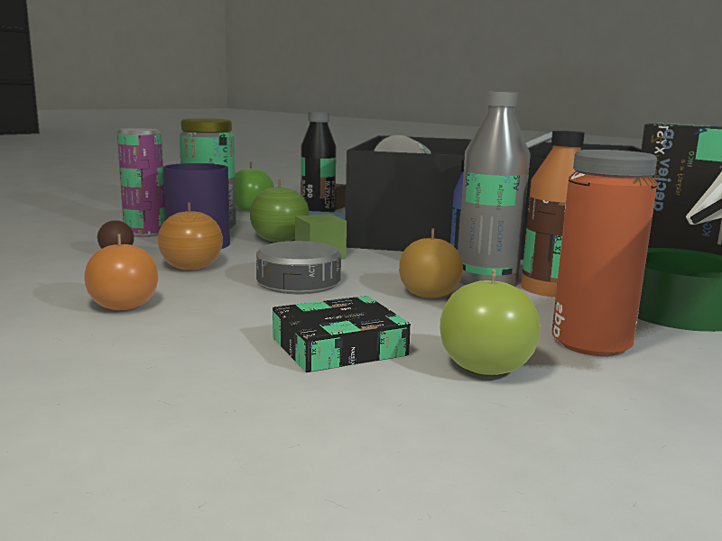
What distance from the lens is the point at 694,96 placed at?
8.977 feet

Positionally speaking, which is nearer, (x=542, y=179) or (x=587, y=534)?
(x=587, y=534)

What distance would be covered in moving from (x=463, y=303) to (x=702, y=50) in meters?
2.72

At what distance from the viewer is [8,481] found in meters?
0.34

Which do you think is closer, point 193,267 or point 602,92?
point 193,267

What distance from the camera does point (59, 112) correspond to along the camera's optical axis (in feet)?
12.04

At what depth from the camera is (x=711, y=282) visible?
571 millimetres

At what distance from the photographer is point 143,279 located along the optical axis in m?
0.57

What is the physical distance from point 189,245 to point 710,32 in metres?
2.66

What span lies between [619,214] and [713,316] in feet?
0.55

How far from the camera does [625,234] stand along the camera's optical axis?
0.49 meters

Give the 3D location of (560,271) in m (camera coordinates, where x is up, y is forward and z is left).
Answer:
(-0.001, 0.528, -0.156)

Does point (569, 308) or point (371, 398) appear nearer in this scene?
point (371, 398)

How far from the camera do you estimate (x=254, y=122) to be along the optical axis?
3.29m

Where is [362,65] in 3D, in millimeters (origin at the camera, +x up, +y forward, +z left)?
(1179, 3882, -8)

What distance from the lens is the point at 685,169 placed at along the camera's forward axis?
2.213 ft

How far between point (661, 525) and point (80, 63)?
427.5 cm
